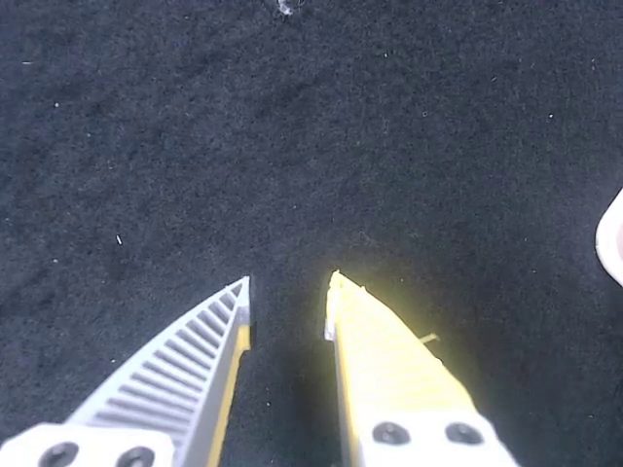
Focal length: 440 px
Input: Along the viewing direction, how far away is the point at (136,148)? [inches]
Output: About 7 in from the camera.
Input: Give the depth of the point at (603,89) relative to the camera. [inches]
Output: Depth: 8 in.
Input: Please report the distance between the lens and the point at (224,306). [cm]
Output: 12 cm or so.
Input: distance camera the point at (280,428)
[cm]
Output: I'd say 16 cm.
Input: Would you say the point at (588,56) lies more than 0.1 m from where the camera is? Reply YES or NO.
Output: YES.
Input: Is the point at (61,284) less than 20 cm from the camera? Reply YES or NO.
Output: YES.
